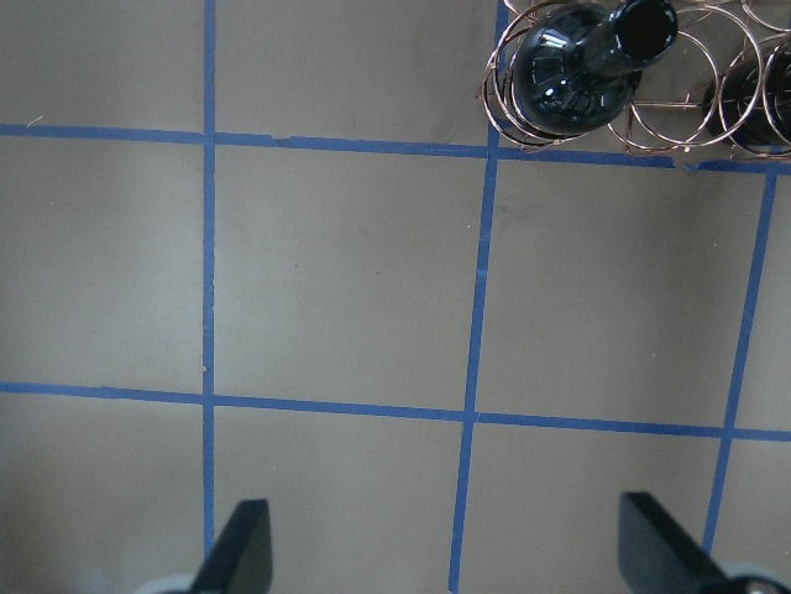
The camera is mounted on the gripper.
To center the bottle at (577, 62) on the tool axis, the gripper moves 0.08 metres to the right and 0.16 metres up.
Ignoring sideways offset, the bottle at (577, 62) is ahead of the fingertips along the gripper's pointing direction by 0.14 metres.
